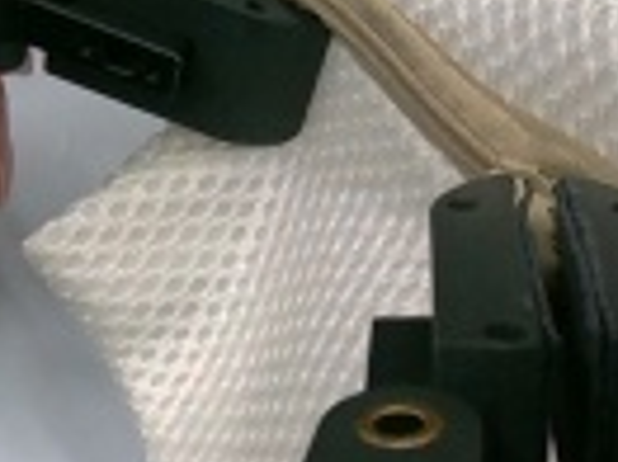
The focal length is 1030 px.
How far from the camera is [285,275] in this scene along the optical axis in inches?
6.52

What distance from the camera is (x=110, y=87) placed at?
0.573 feet

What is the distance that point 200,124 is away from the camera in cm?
17.7

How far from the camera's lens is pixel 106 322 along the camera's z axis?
0.181 m

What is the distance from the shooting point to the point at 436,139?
14.8 centimetres

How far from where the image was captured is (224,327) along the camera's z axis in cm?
16.9

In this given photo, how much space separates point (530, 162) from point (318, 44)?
5.0cm

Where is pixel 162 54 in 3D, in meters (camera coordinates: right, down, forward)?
(-0.023, -0.028, 0.168)

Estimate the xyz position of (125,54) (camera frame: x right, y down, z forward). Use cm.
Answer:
(-2.9, -2.9, 17.0)

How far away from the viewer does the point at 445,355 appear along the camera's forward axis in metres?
0.079

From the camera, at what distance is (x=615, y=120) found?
0.436ft

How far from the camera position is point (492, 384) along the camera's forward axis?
0.079m

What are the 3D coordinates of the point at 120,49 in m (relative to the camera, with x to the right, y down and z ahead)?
(-0.029, -0.029, 0.169)
